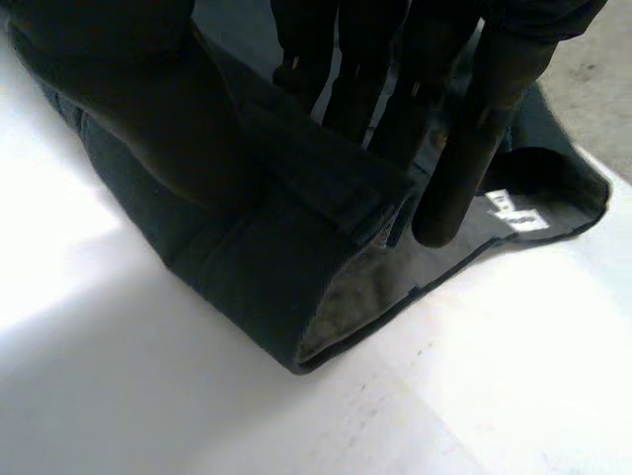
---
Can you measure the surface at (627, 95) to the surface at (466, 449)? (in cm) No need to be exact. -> 55 cm
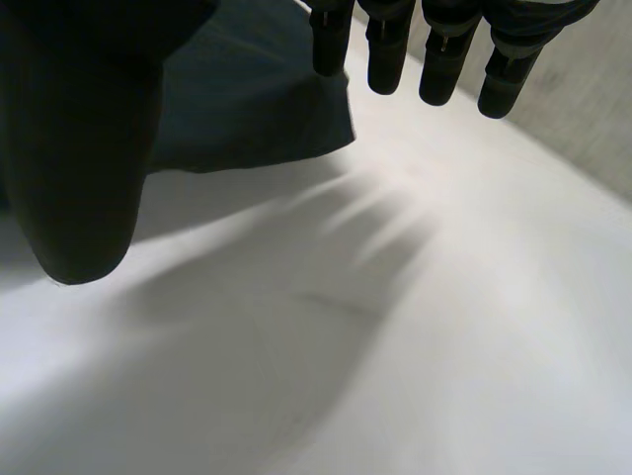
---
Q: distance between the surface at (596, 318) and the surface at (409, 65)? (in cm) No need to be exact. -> 42 cm
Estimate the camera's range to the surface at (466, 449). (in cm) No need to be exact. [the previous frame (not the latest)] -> 13 cm
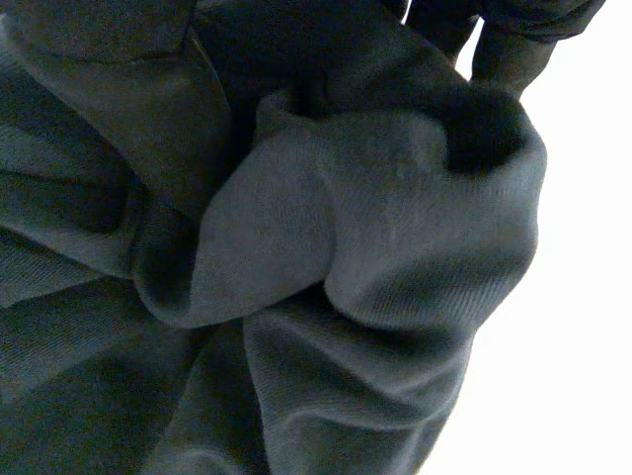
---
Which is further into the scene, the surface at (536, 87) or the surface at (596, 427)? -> The surface at (536, 87)
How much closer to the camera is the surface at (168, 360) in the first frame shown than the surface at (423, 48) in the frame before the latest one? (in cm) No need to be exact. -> 48 cm
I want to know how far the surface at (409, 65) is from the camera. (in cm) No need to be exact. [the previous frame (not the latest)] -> 55 cm
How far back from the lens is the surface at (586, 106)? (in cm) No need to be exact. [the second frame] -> 50 cm
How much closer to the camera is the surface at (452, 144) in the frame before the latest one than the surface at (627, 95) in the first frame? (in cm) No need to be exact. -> 11 cm
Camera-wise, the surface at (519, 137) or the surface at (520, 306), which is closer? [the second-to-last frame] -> The surface at (520, 306)
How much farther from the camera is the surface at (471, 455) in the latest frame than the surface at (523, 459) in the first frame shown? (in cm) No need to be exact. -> 33 cm
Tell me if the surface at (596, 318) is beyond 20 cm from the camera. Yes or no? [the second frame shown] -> Yes
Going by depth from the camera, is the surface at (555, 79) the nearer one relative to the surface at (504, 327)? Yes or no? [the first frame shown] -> No
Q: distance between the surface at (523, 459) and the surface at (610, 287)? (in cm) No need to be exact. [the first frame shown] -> 19 cm
